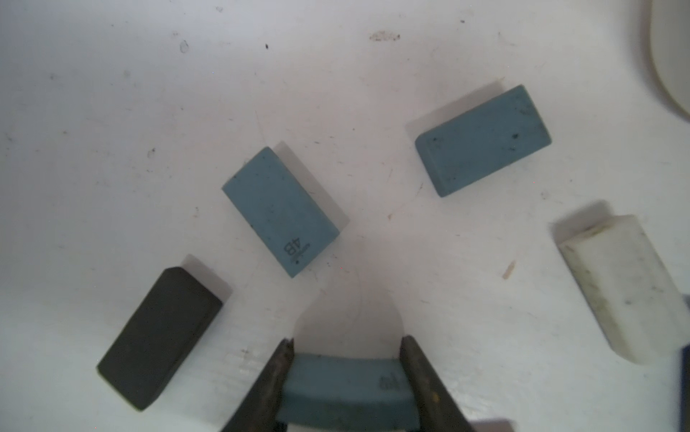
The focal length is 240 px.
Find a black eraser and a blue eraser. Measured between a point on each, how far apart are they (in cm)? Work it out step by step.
Black eraser: pixel (175, 312), depth ≈ 9.4 cm
Blue eraser: pixel (499, 132), depth ≈ 9.1 cm
Offset in the image plane ≈ 14.0 cm
Depth offset = 9.4 - 9.1 = 0.3 cm
Total distance = √(offset in the image plane² + depth offset²) = √(14.0² + 0.3²) = 14.0 cm
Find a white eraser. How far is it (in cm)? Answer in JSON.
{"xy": [629, 291], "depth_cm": 8.5}
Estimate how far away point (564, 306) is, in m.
0.094
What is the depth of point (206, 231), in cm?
10.4
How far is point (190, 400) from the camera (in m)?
0.100
